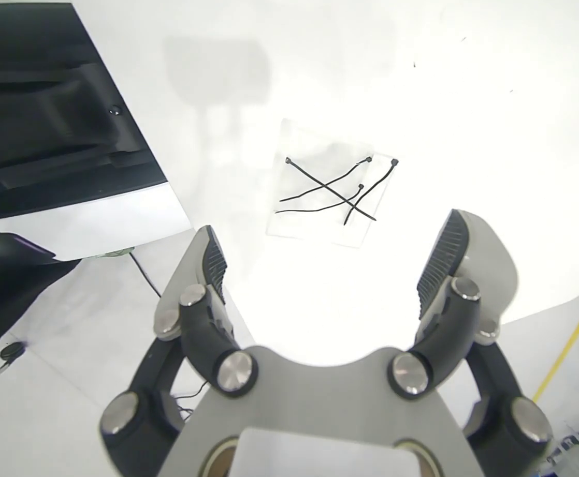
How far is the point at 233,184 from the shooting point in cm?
22.2

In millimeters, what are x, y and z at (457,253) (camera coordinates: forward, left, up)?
(79, -64, -6)

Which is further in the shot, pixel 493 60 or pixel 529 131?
pixel 529 131

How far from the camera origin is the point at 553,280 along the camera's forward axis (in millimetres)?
332

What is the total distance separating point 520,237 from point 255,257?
0.36 m

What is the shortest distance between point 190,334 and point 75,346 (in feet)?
5.20

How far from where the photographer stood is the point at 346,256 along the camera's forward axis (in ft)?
0.92

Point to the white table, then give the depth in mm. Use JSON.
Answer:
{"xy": [466, 57], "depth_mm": 163}

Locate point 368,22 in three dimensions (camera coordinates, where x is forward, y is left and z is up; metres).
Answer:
(0.152, -0.061, 0.168)

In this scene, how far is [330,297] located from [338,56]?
272mm

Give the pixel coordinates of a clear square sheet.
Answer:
(294, 221)

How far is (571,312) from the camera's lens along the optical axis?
155.1cm

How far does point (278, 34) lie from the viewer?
0.517 ft

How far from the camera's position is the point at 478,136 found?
0.20 metres

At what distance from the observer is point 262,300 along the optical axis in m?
0.31

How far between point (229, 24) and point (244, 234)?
6.98 inches

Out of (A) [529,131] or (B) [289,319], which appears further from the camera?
(B) [289,319]

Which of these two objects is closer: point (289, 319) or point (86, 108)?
point (289, 319)

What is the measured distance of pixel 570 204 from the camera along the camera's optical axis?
253 millimetres
